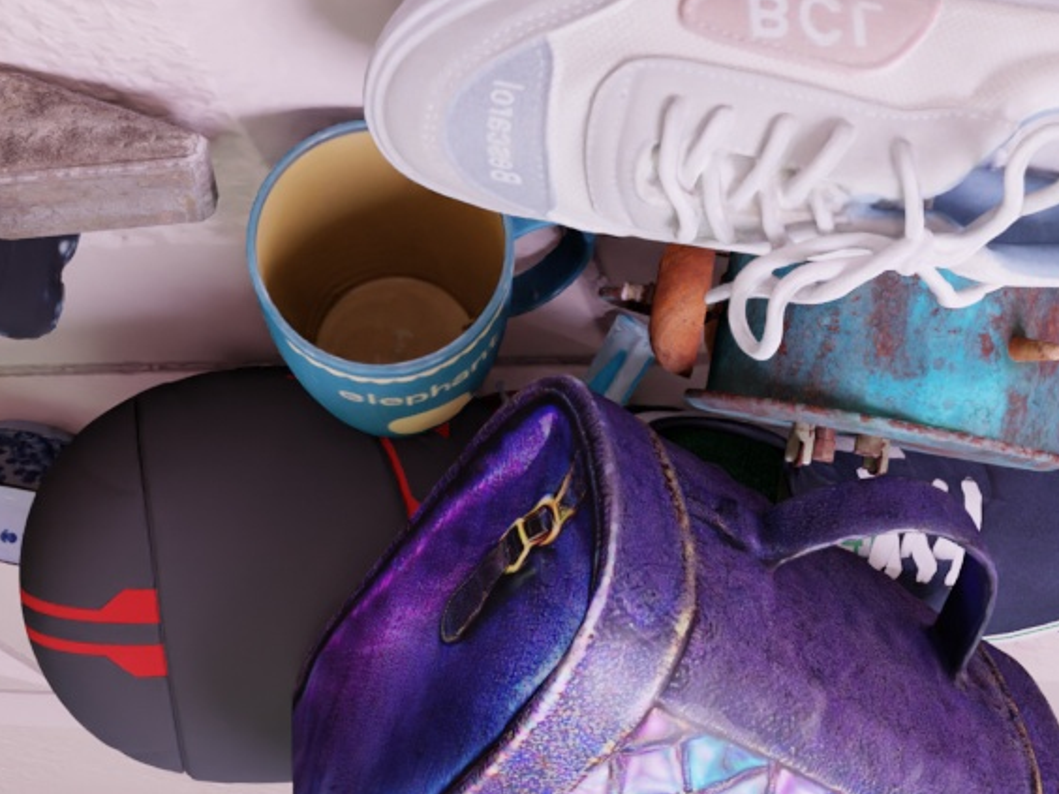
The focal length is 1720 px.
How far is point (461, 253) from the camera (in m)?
0.531
